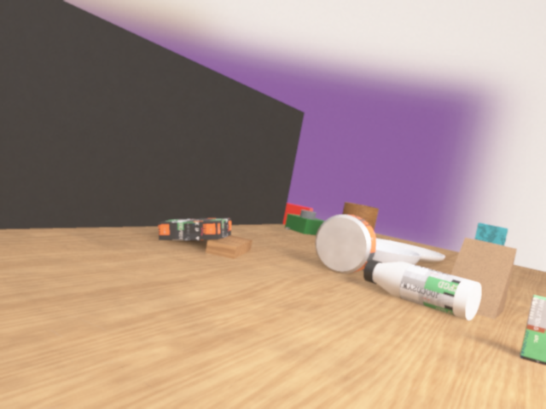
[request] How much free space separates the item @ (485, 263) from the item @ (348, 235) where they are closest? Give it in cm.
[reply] 11.0
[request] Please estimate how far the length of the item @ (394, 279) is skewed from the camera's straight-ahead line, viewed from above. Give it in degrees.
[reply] 51
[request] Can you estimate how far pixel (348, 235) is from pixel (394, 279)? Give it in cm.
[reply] 12.3
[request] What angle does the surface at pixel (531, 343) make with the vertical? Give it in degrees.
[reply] 0
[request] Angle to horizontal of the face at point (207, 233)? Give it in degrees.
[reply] 90
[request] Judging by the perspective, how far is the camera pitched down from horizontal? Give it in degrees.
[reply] 4
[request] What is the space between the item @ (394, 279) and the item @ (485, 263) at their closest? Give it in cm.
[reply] 2.6
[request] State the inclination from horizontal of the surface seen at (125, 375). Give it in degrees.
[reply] 0
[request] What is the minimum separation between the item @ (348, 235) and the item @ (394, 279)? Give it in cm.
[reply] 3.6
